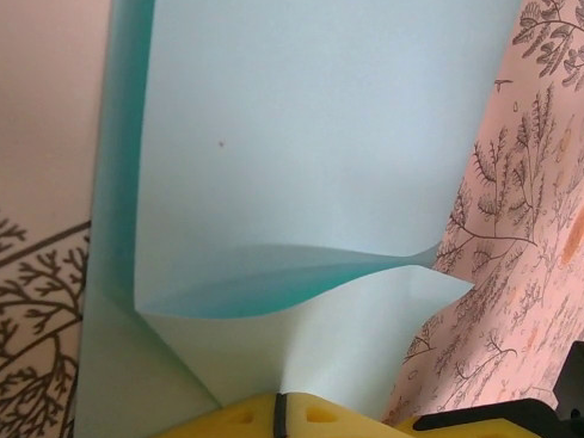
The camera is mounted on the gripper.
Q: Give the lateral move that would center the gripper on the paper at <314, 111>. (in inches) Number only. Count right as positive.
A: 0.2
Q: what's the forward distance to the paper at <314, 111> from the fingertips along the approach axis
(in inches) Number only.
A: 0.3
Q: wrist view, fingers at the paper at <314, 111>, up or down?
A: up
